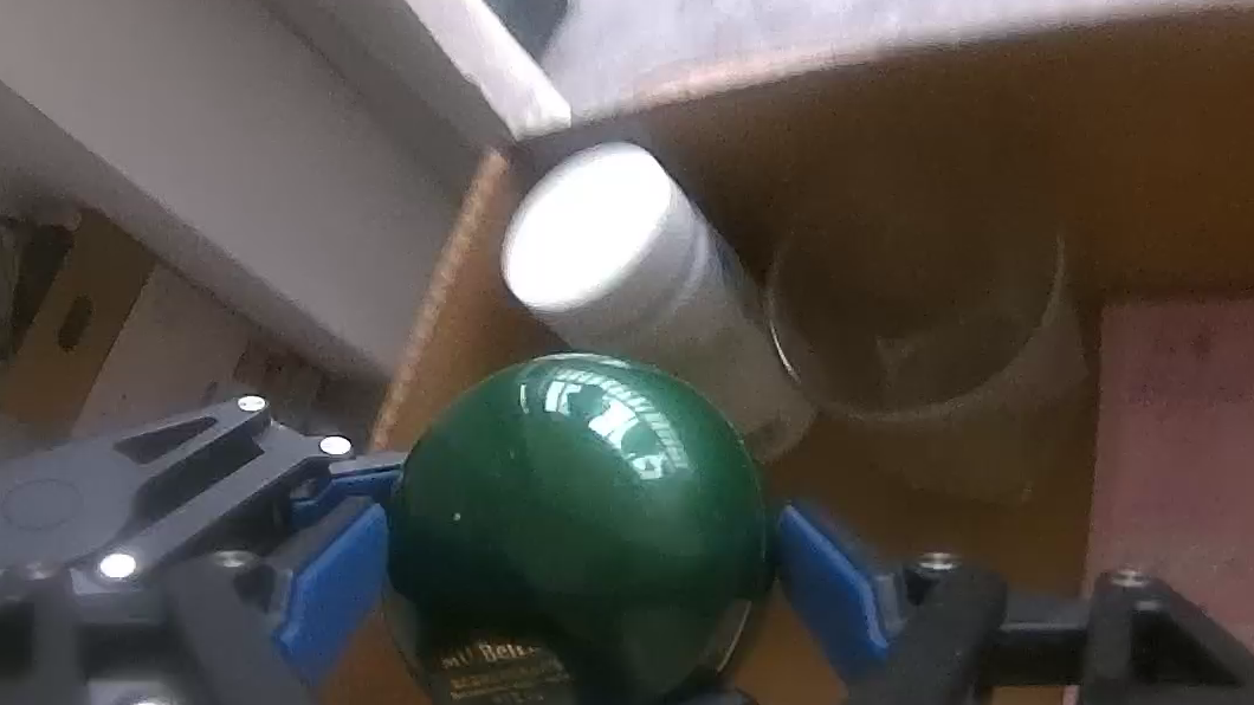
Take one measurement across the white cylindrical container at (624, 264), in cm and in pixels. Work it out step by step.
True span: about 10.7 cm
Opposite edges: (543, 180), (781, 451)
Apparent span = sqrt((781 - 543)^2 + (451 - 180)^2) = 361 px
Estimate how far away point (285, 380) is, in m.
1.352
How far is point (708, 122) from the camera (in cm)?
22.0
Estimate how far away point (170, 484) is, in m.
0.198
